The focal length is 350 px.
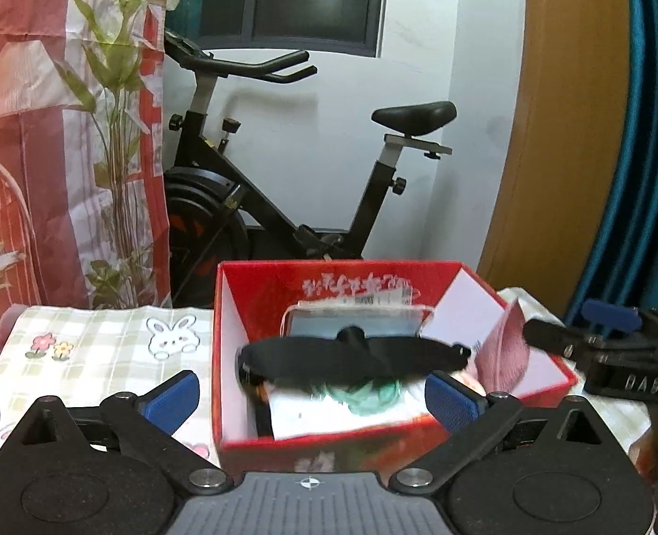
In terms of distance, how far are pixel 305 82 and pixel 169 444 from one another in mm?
1288

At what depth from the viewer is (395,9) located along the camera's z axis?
1008 mm

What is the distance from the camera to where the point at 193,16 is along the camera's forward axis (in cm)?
112.0

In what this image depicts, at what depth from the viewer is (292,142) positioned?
1230 mm

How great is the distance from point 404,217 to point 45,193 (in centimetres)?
120.1

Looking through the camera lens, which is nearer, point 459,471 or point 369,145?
point 459,471

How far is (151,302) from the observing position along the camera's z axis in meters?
0.887

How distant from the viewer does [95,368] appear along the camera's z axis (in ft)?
1.151

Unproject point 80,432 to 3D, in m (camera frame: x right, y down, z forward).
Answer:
(-0.060, 0.039, 0.062)

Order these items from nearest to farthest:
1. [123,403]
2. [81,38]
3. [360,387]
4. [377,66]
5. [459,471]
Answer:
[459,471] < [123,403] < [360,387] < [81,38] < [377,66]

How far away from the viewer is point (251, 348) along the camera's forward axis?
0.306 metres

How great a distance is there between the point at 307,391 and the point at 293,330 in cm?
13.5

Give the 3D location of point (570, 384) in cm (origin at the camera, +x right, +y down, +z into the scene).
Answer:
(21.6, 9.8, 24.3)

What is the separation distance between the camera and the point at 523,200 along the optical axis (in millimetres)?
696

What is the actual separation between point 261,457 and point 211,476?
146 millimetres

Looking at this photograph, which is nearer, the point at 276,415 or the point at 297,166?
the point at 276,415

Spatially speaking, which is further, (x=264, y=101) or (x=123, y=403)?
(x=264, y=101)

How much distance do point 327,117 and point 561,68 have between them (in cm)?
83.0

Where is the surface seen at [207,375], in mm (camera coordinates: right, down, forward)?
(-142, 125, 380)

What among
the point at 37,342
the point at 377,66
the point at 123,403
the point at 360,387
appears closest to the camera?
the point at 123,403

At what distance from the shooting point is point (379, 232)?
4.547 ft

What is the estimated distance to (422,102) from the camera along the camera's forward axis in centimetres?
116.5

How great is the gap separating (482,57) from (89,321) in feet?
3.959
